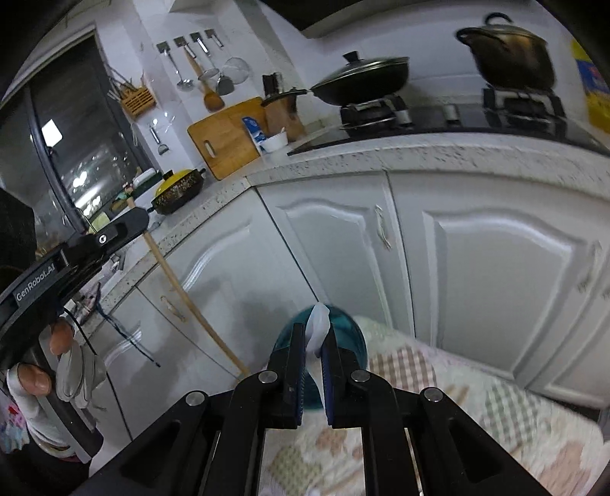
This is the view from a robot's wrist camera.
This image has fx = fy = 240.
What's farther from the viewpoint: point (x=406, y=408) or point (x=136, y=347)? point (x=136, y=347)
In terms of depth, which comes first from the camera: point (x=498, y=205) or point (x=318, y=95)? point (x=498, y=205)
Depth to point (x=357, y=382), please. 8 centimetres
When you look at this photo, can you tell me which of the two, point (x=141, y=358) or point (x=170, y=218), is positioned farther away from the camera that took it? point (x=170, y=218)
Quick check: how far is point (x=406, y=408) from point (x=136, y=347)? 69 centimetres
